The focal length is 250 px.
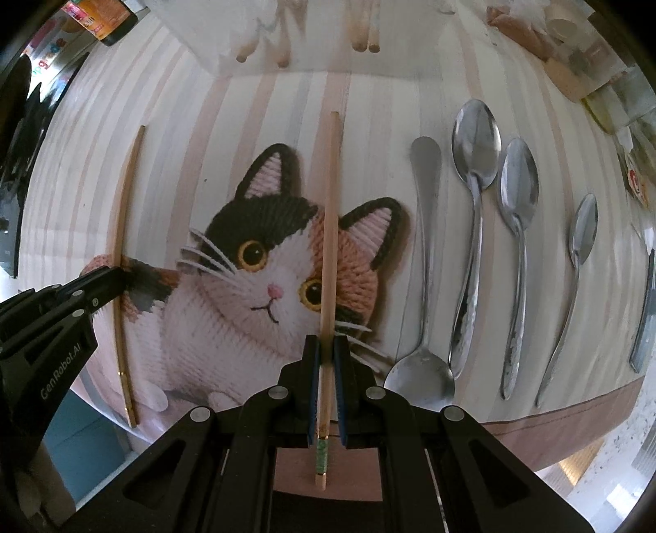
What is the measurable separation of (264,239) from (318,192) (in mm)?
37

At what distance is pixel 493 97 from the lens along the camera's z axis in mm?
114

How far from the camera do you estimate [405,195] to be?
0.123m

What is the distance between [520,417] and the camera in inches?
4.90

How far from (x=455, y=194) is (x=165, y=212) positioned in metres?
0.171

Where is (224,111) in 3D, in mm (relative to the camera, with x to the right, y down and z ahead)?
(-65, -105, 124)

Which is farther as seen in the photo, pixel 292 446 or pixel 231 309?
pixel 231 309

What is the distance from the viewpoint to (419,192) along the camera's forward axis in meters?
0.122

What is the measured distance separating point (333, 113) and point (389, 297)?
10.6 centimetres

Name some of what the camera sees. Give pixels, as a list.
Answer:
- knife (645, 311)

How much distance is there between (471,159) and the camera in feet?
0.385

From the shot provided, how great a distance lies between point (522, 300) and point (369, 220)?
10.8 centimetres

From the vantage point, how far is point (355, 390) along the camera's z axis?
7.9 centimetres

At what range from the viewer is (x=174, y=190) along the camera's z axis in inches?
5.08

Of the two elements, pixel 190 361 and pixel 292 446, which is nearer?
pixel 292 446

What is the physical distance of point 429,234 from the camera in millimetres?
123

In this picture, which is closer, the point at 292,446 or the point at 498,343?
the point at 292,446

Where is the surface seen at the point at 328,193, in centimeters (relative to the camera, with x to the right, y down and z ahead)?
(0.1, -4.3, 12.4)
